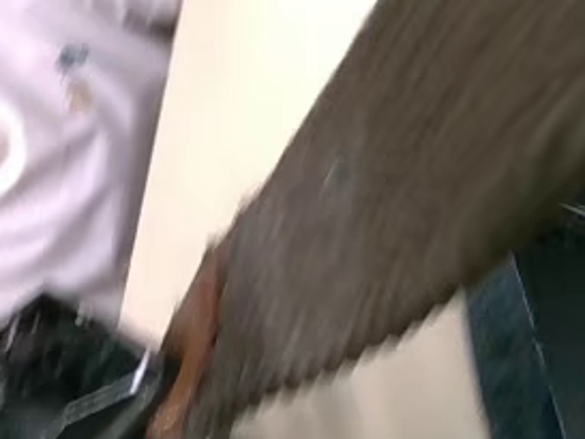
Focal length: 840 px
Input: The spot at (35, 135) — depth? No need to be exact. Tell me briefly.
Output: About 74 cm.
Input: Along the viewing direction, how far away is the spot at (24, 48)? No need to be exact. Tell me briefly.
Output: About 75 cm.
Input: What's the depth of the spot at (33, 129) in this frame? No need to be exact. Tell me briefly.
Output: Close to 74 cm.
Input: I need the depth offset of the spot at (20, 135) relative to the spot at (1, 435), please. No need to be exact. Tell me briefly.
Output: Close to 53 cm.
